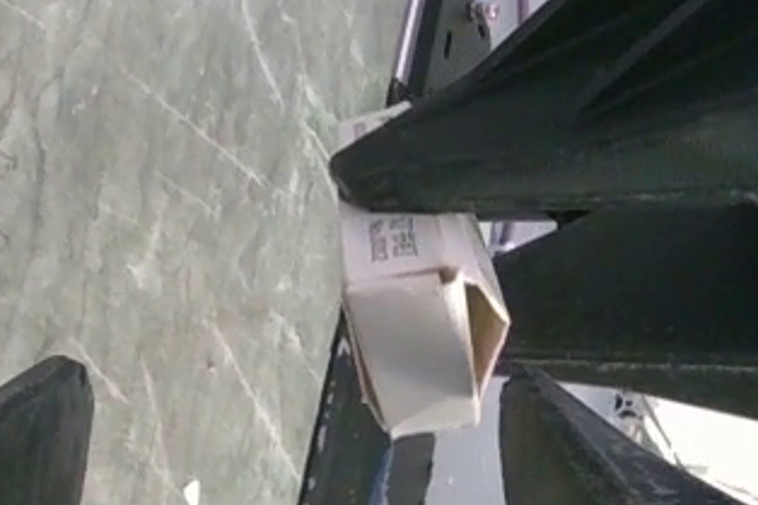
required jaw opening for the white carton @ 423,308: 2.3 centimeters
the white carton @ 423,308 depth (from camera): 14.9 centimeters
